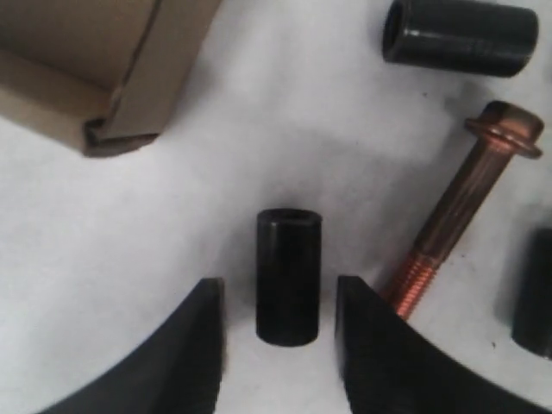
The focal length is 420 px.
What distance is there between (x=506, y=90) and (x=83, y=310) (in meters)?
0.15

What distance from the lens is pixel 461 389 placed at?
6.6 centimetres

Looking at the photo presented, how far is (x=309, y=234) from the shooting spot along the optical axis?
121mm

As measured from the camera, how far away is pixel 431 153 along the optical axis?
13.6 centimetres

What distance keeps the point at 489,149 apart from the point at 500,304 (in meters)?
0.06

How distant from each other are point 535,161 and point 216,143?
102 millimetres

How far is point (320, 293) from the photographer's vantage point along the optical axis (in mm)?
132

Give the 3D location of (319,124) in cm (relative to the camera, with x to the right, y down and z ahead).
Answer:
(1.3, -2.0, 13.2)

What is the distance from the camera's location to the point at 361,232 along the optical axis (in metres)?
0.14

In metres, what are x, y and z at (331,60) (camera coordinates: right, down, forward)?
(0.017, -0.039, 0.130)

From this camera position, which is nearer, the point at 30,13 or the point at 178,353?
the point at 178,353

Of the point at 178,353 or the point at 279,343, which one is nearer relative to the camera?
the point at 178,353

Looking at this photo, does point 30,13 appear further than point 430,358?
Yes

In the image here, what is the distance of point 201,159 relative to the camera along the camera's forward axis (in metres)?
0.13

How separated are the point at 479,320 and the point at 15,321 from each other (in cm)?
15.0

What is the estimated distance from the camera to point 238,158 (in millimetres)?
132

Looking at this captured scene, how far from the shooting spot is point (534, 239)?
0.14 metres
